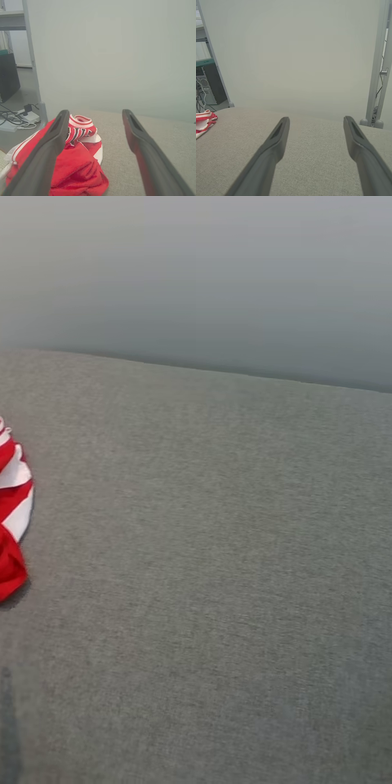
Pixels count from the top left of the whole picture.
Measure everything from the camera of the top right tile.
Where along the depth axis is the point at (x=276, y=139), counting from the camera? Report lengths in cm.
8.3 cm
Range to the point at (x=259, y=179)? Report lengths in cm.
6.1 cm
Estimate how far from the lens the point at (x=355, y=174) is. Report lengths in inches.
9.2 in
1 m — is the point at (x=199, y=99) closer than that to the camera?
No
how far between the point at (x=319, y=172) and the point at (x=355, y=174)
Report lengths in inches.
2.8 in
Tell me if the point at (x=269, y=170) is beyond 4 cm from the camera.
Yes
